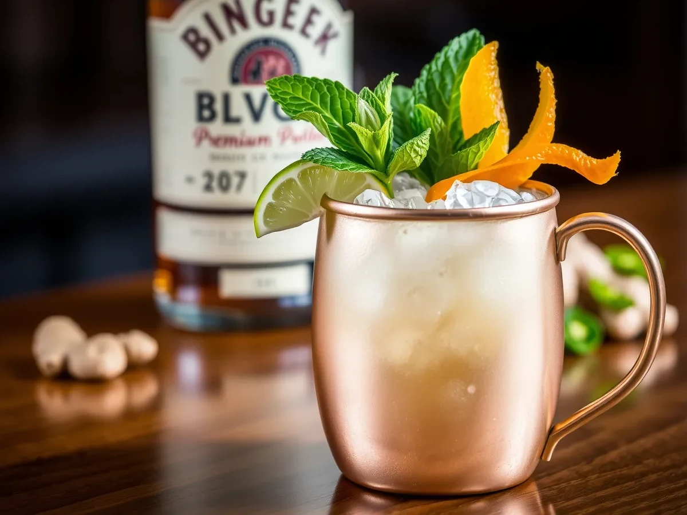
Compared with the ginger root piece located at column 624, row 285, is the garnish arrangement located at column 413, row 137 farther from the camera? Yes or no?

No

What depth would a depth sensor at the camera report for the mint sprig located at column 351, row 126, in m?

The camera sees the mint sprig located at column 351, row 126 at a depth of 0.554 metres.

Which is the far one, the green pepper slice located at column 626, row 260 or point column 388, row 297?

Between point column 388, row 297 and the green pepper slice located at column 626, row 260, the one that lies farther from the camera is the green pepper slice located at column 626, row 260.

Estimate the camera's range to the copper mug located at column 450, row 340. Use m.

The range from the camera to the copper mug located at column 450, row 340 is 0.542 metres.

Give me the range from the camera to the lime slice wedge located at column 305, row 195. Use m.

Along the camera's viewing axis, the lime slice wedge located at column 305, row 195 is 0.586 metres out.

Which has the larger depth value, point column 281, row 408 or point column 201, row 149?

Of point column 281, row 408 and point column 201, row 149, the more distant from the viewpoint is point column 201, row 149.

Taking 0.6 metres as the threshold, is point column 292, row 336 beyond it from the camera? Yes or no?

Yes

